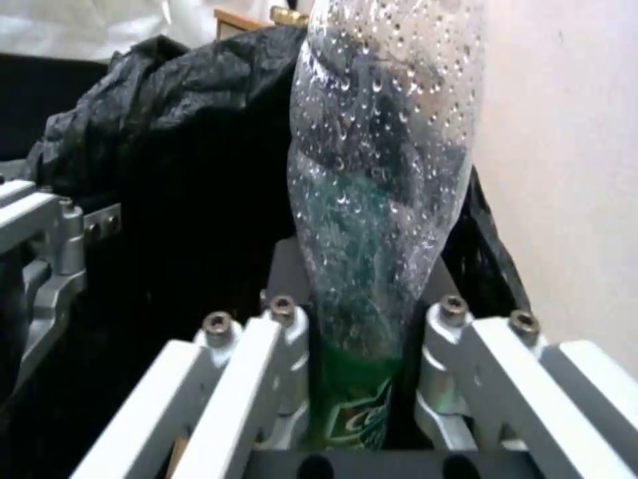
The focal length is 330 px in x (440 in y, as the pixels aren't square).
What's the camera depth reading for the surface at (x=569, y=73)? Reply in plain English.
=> Estimated at 23.6 inches.
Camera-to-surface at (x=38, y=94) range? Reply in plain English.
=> Depth: 22.1 inches.
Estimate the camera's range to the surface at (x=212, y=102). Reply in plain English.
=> Close to 6.2 inches.
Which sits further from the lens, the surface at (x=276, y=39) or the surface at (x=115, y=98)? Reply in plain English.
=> That's the surface at (x=276, y=39).
